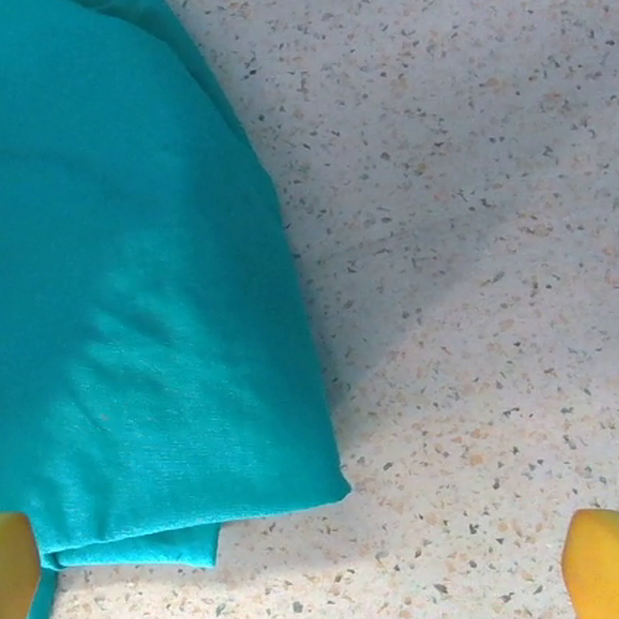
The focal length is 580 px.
Moving straight along its axis, the tool tip reaches the level of the fabric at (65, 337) after 10.2 cm.
The side of the gripper that the fabric is on is the left.
